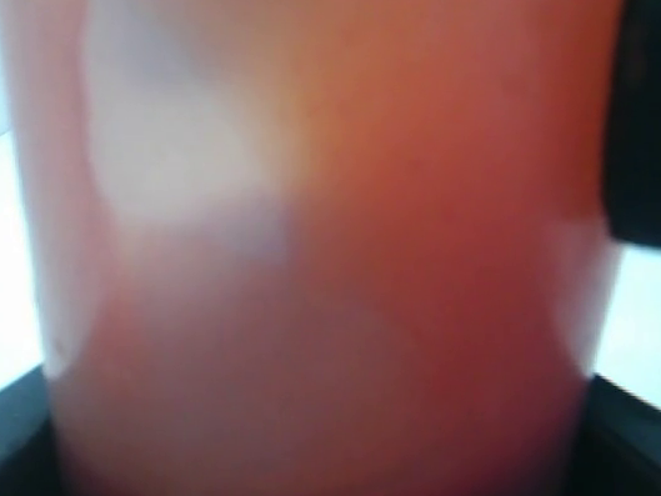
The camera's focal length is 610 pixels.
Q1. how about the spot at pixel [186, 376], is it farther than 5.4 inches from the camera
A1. No.

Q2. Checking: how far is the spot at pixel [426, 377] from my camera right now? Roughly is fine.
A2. 3 inches, roughly.

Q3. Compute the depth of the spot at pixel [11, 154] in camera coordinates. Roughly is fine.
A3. I'd say 21 inches.

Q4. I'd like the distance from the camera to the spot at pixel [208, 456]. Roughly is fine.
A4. About 3 inches.

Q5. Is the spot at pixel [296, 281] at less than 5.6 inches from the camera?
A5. Yes.

